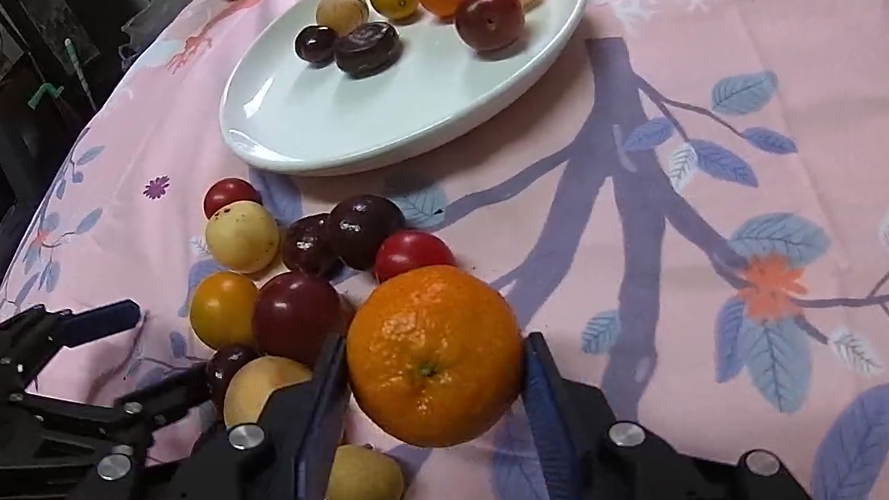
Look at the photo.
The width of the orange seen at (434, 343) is 4.2 centimetres.
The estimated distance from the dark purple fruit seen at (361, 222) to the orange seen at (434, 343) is 10.1 centimetres.
